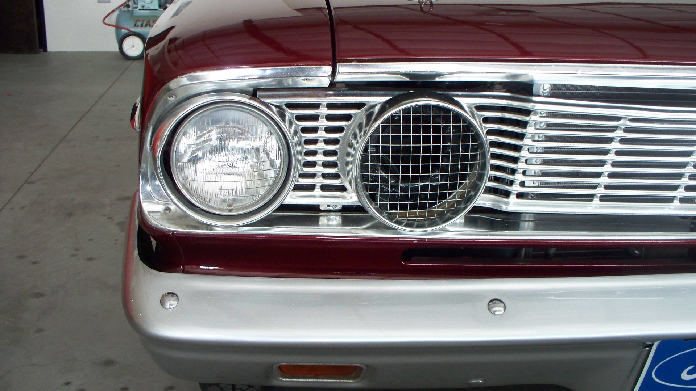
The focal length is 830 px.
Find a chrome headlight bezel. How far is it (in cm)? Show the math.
Position in the image: (190, 201)
Edges: (154, 135), (293, 180)
Size in the image = sqrt((293 - 154)^2 + (180 - 135)^2) = 146 px
Real size: about 16.9 cm
Distance from the camera = focal length * real size / size in the image = 830 * 16.9 / 146 = 96.1 cm
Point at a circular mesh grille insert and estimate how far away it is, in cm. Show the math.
Position in the image: (422, 165)
Edges: (382, 215), (461, 115)
Size in the image = sqrt((461 - 382)^2 + (215 - 115)^2) = 127 px
Real size: about 15.2 cm
Distance from the camera = focal length * real size / size in the image = 830 * 15.2 / 127 = 99.3 cm
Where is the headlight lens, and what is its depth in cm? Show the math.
Position in the image: (229, 158)
Edges: (172, 151), (286, 165)
Size in the image = sqrt((286 - 172)^2 + (165 - 151)^2) = 115 px
Real size: about 13.5 cm
Distance from the camera = focal length * real size / size in the image = 830 * 13.5 / 115 = 97.4 cm
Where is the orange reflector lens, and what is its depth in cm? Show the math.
Position in the image: (319, 370)
Edges: (278, 368), (362, 371)
Size in the image = sqrt((362 - 278)^2 + (371 - 368)^2) = 84 px
Real size: about 10.2 cm
Distance from the camera = focal length * real size / size in the image = 830 * 10.2 / 84 = 100.8 cm
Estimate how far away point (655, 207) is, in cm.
106.6
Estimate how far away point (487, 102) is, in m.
0.967
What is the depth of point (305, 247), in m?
1.017
